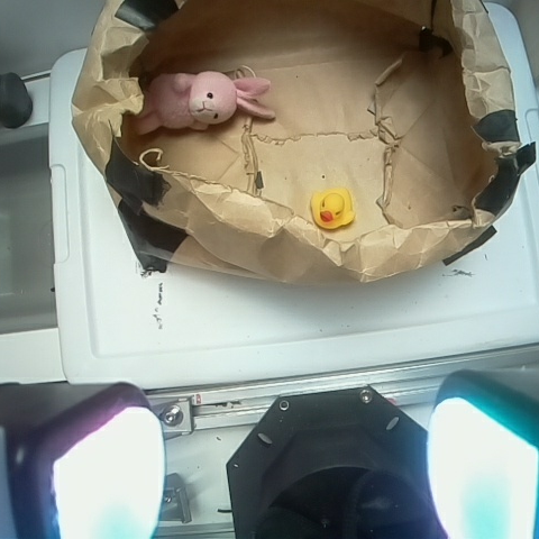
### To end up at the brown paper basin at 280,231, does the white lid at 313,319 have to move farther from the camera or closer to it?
closer

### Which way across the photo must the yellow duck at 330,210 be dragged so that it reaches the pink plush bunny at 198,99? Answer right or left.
left

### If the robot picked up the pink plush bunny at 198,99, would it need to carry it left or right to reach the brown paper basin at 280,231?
right

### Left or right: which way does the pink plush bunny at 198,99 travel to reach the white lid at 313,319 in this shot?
right

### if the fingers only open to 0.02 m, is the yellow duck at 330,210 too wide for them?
yes

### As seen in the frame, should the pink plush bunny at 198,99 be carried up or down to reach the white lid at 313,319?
down

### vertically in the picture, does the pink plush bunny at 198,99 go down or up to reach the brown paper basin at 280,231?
down

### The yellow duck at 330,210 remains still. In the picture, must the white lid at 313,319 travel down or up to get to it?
up

